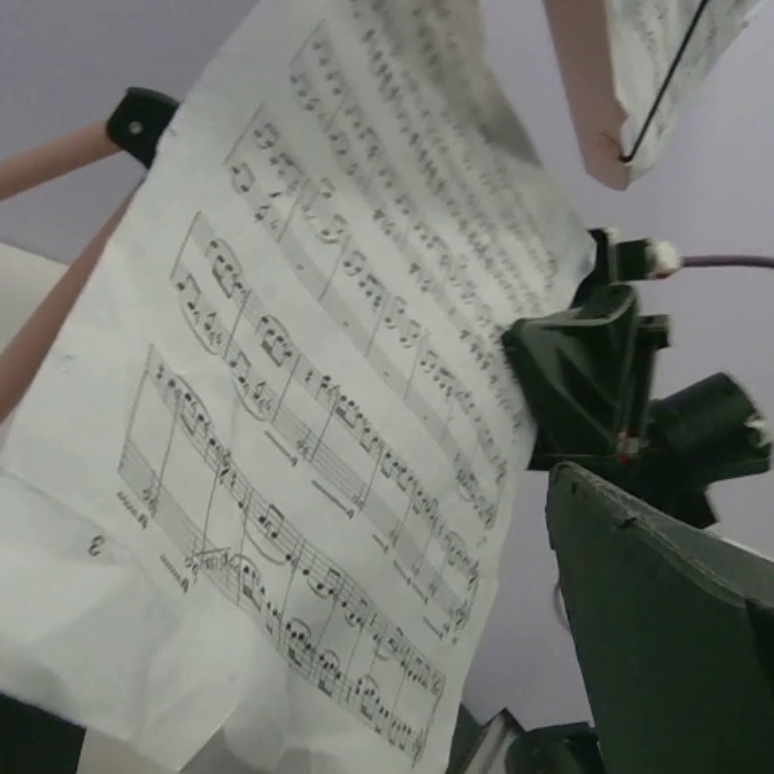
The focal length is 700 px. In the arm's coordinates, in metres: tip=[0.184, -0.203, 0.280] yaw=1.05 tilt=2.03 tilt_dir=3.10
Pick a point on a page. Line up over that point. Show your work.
Page: pixel (268, 511)
Spot straight below the gripper: (243, 571)
Error right in the picture: about -0.003 m
Error up in the picture: about 0.017 m
Picture right, in the arm's axes = (cos(yaw), sin(yaw)) = (cos(1.05), sin(1.05)) = (0.498, 0.867)
Picture up, in the arm's axes = (-sin(yaw), cos(yaw)) = (-0.867, 0.498)
Move = error right * picture right + error up * picture up = -0.003 * (0.498, 0.867) + 0.017 * (-0.867, 0.498) = (-0.016, 0.006) m
New position = tip + move = (0.184, -0.203) + (-0.016, 0.006) = (0.168, -0.197) m
Length of the move = sqrt((-0.016)^2 + 0.006^2) = 0.017 m
Lined up before the move (within 0.02 m)? 0.017 < 0.02, so yes
